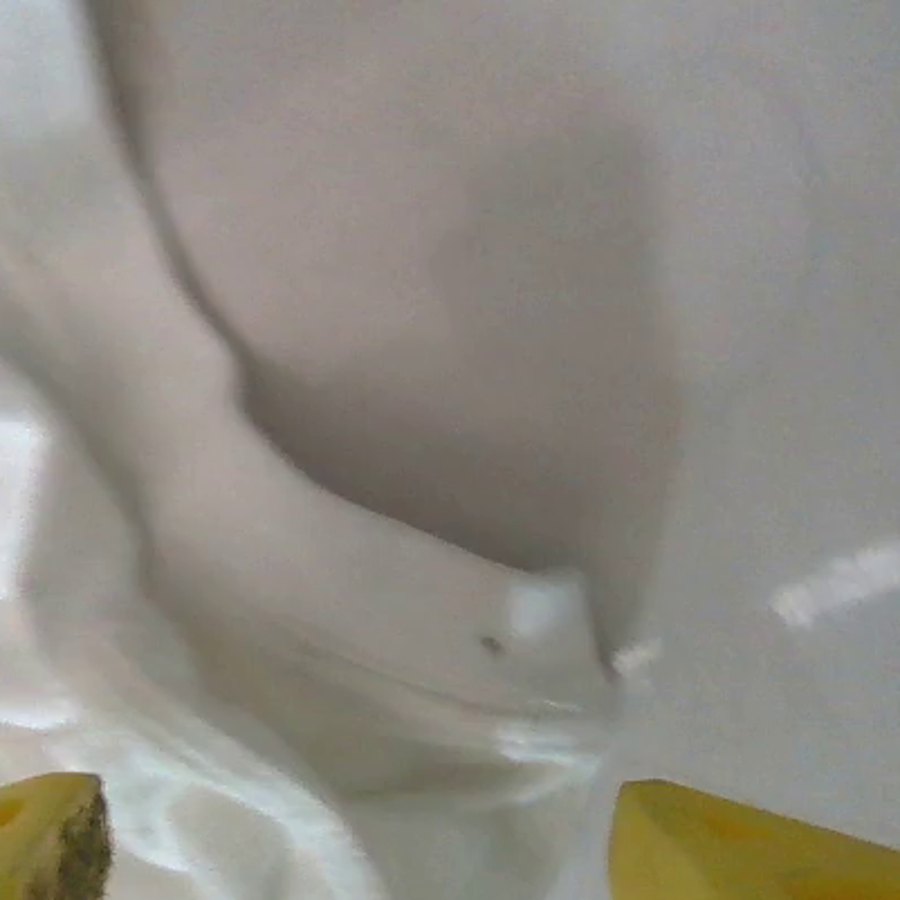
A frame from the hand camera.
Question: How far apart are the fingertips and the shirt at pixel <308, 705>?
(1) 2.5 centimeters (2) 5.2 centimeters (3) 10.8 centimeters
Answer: 2

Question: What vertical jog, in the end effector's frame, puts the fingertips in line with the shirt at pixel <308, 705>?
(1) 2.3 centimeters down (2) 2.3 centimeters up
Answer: 1

